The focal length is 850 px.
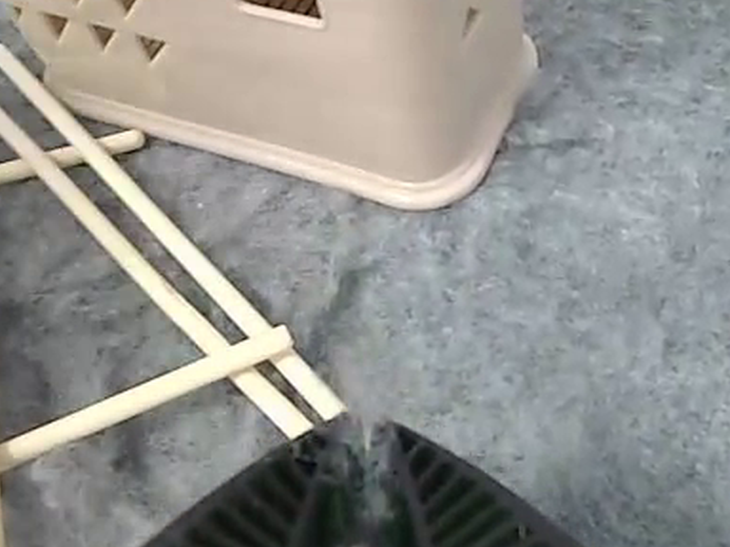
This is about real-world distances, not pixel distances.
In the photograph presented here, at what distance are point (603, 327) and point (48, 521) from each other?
0.433 ft

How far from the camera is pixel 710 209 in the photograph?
8.26 inches

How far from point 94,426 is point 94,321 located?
0.03 meters

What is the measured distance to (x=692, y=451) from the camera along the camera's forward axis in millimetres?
178

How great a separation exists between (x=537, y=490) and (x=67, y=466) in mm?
106

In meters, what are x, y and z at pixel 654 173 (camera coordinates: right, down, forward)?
(0.076, -0.026, 0.219)

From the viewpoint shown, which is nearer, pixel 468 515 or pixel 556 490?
pixel 468 515

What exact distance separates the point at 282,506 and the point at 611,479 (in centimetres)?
9.3

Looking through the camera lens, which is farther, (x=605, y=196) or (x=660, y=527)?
(x=605, y=196)

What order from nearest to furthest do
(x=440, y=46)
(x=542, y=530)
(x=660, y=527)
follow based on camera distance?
(x=542, y=530), (x=660, y=527), (x=440, y=46)

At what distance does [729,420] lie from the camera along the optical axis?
0.590 ft

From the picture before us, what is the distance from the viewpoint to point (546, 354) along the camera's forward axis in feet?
0.64

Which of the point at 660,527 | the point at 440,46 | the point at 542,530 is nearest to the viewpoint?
the point at 542,530

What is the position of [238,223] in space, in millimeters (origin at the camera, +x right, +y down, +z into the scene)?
(-34, -13, 232)

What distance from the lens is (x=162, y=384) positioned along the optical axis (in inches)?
8.01

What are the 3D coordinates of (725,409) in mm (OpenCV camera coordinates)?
(78, 30, 181)

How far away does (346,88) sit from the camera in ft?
0.68

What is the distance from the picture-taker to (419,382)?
0.20m

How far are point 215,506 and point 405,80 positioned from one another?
0.12 meters

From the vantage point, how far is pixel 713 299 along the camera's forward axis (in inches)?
7.73

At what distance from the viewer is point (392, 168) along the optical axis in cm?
22.5

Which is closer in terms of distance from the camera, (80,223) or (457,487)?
(457,487)

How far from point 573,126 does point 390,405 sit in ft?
0.31
